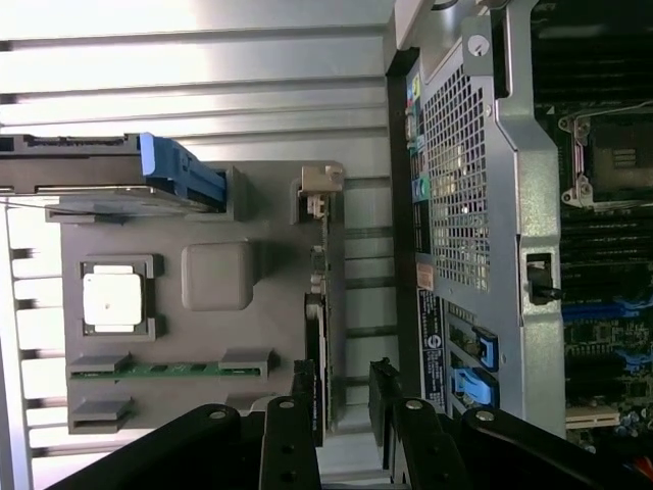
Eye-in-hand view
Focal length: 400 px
**Question:** Work out how far point (580,276) is from the camera's viewpoint.
A) 207 mm
B) 454 mm
C) 671 mm
D) 306 mm
**Answer:** D

**Question:** For this image, is the camera closer to point (165,196) or not, when compared with point (104,303)?
A) No
B) Yes
**Answer:** B

**Question:** Find the real distance, not the image one, between point (485,80) and point (165,196).
A) 150 mm
B) 578 mm
C) 1133 mm
D) 295 mm
**Answer:** A

